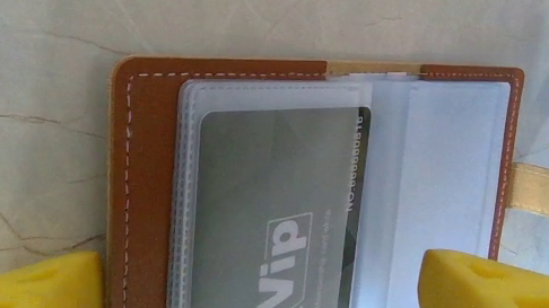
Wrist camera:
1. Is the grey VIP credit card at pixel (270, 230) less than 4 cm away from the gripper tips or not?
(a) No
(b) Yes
b
